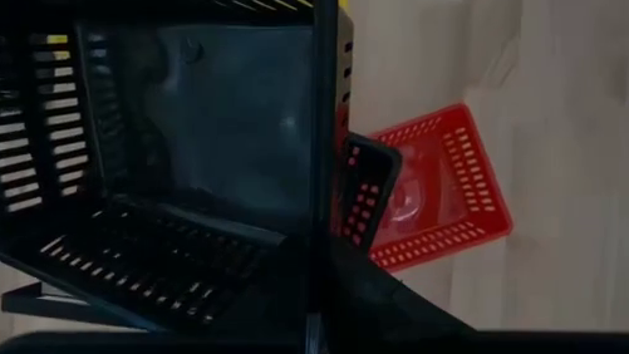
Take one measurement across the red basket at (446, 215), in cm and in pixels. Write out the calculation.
Physical size ≈ 11.4 cm
Edges: (403, 125), (446, 253)
Size in the image = √((446 − 403)² + (253 − 125)²) = 135 px
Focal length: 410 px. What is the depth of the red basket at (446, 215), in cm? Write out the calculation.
Depth = focal length × physical size / size in the image = 410 × 11.4 / 135 = 34.6 cm
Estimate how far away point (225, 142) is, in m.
0.18
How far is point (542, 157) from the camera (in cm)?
37.3
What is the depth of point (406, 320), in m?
0.06
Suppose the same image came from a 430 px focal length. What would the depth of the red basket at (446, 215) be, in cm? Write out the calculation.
Depth = focal length × physical size / size in the image = 430 × 11.4 / 135 = 36.3 cm
